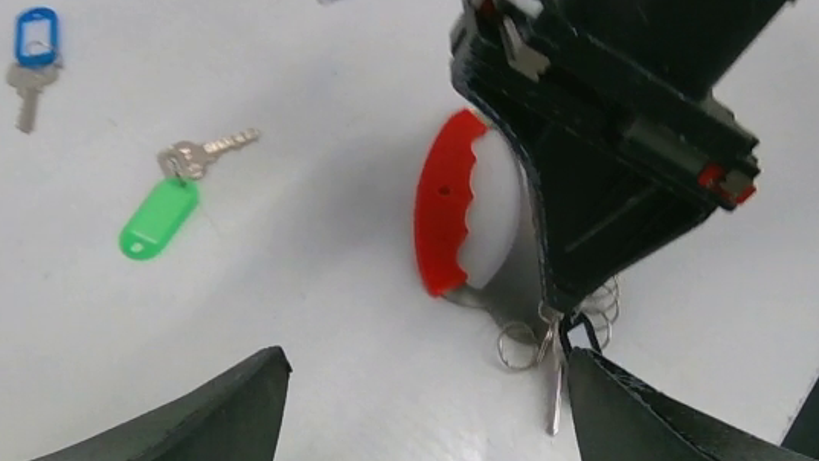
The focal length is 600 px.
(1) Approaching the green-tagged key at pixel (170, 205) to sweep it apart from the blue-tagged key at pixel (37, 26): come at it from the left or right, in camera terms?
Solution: left
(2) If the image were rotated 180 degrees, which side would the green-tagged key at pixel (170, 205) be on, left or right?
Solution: right
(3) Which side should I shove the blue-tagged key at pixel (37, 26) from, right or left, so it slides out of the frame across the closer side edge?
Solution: right
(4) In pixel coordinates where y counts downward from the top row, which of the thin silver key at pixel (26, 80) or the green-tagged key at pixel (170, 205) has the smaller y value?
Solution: the thin silver key
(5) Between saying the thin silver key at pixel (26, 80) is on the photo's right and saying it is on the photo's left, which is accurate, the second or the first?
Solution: the second
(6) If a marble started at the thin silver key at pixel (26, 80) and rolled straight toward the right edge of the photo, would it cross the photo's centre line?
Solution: yes
